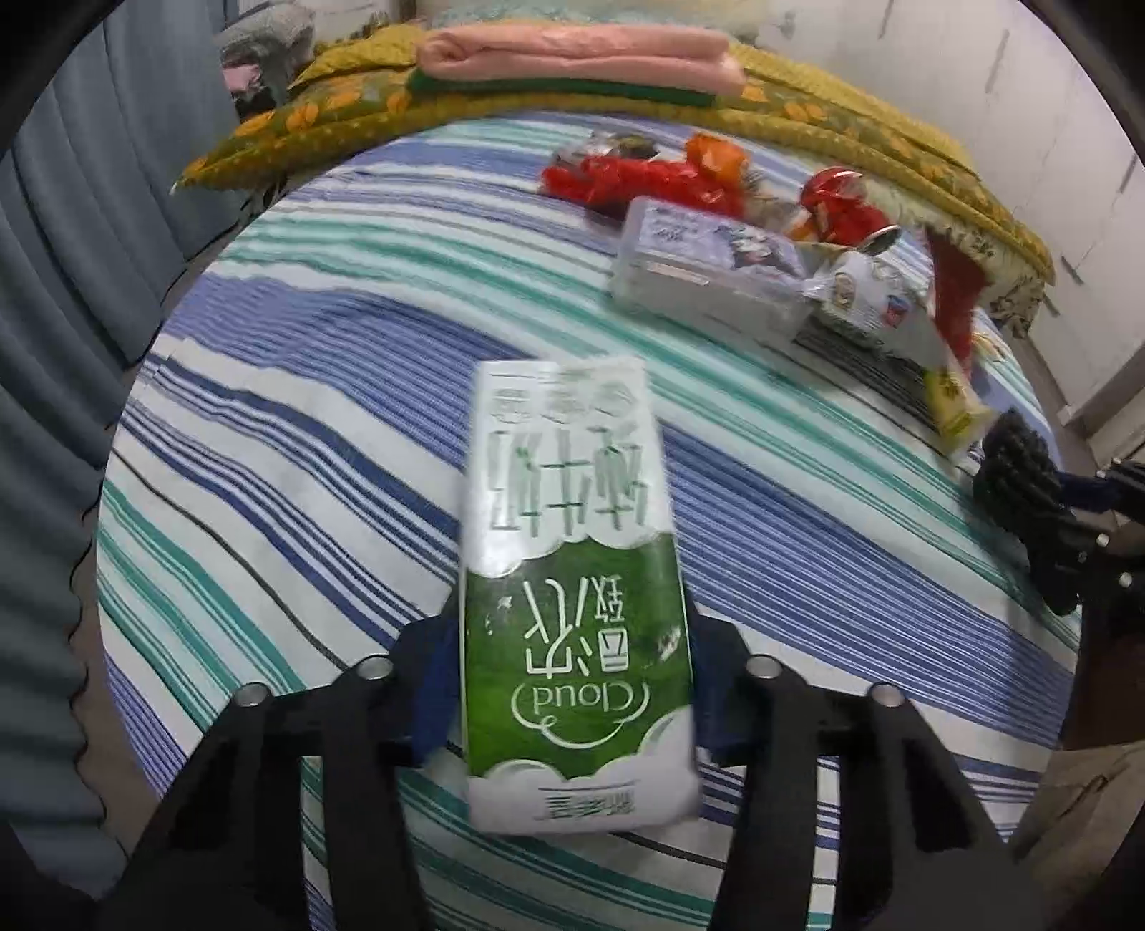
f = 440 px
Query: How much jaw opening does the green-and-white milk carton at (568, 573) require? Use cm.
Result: That'd be about 5.1 centimeters.
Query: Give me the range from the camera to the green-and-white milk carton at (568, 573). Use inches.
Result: I'd say 3.8 inches.
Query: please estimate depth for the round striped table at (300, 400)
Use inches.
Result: Somewhere near 6.1 inches.
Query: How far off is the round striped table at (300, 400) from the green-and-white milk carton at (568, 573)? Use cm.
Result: That's roughly 13.6 centimeters.
